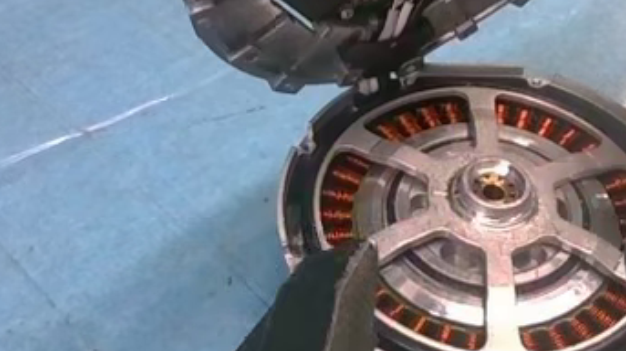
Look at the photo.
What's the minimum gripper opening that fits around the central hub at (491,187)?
Approximately 0.02 metres.
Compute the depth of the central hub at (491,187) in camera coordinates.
0.17 metres or so.
